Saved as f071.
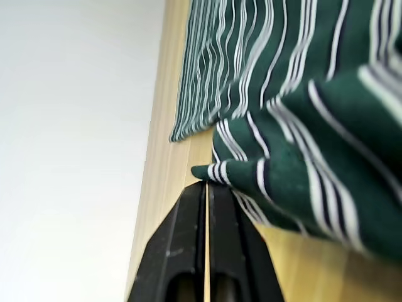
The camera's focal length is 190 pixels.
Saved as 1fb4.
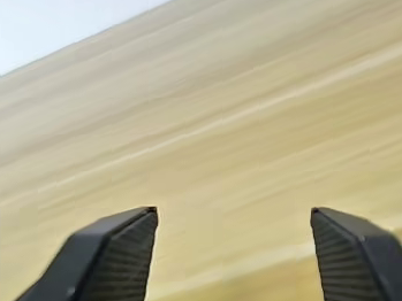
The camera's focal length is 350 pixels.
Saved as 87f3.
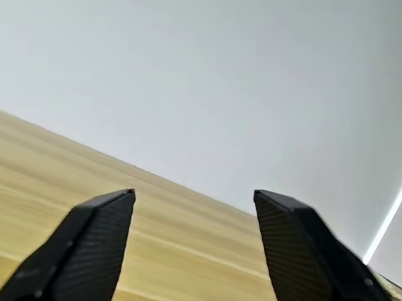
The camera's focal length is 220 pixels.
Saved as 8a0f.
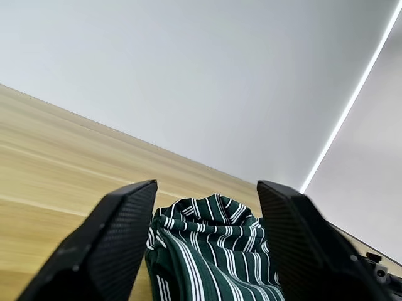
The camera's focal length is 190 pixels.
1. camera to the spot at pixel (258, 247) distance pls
26.6 cm
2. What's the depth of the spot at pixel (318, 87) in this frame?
72.8 cm
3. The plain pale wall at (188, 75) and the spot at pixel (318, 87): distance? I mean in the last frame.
51.6 cm
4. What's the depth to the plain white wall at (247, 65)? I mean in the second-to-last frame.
58.0 cm
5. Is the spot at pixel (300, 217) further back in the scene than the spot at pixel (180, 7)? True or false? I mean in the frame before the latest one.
False
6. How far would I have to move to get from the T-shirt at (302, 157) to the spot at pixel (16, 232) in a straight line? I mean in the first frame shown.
68.9 cm
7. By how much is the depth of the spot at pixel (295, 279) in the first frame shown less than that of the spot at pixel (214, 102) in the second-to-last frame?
47.7 cm
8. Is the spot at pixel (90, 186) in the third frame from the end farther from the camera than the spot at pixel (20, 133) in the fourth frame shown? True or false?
False
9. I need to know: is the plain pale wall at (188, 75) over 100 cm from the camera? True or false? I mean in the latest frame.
False
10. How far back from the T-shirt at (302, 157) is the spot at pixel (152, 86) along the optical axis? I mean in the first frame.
54.3 cm
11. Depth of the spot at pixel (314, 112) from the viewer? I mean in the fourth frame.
76.5 cm
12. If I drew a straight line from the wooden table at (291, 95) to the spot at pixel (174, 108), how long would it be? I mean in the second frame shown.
9.9 cm
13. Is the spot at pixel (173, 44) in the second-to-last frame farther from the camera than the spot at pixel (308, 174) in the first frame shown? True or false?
True
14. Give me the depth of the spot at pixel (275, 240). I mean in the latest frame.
7.8 cm
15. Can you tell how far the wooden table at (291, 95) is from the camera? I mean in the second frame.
23.5 cm
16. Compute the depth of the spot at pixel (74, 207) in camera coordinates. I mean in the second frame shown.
23.5 cm
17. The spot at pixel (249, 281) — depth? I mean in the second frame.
13.9 cm
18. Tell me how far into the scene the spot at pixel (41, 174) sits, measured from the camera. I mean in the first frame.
50.9 cm
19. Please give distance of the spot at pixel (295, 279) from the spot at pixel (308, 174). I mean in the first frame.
6.9 cm
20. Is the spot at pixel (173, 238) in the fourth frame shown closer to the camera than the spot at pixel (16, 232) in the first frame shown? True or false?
True
